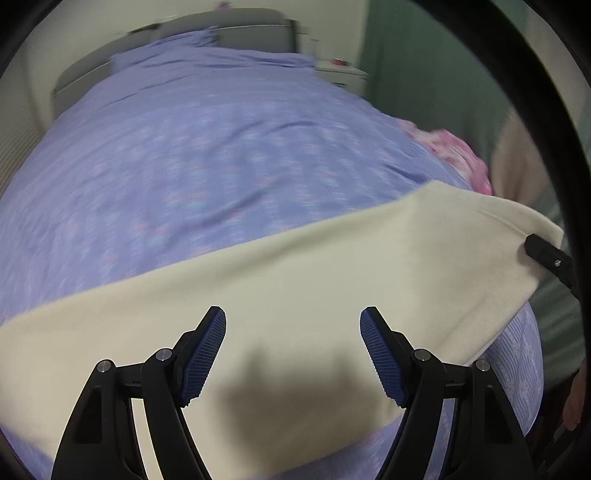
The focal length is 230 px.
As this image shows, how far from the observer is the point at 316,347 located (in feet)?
0.705

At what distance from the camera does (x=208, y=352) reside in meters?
0.088

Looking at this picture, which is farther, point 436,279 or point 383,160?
point 383,160

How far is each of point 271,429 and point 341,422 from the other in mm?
69

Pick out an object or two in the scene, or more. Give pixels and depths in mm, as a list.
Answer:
- lavender bedspread (184, 147): 372 mm

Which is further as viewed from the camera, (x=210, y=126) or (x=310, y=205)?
(x=210, y=126)

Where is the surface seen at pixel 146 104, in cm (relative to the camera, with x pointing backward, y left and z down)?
(-52.7, 48.9, -48.8)

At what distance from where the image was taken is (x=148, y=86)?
66.8 cm

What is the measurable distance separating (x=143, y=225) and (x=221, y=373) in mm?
226

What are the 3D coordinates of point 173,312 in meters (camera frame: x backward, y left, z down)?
(-0.217, 0.129, 0.068)

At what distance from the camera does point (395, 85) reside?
110.3 cm

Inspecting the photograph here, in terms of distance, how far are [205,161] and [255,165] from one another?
0.298 feet

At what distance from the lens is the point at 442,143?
78.1cm

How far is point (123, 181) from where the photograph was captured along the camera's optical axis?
1.048ft

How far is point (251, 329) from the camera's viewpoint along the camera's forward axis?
0.722 ft

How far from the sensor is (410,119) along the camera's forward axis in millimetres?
1094

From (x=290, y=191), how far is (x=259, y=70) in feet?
2.885

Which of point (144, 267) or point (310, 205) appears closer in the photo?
point (144, 267)
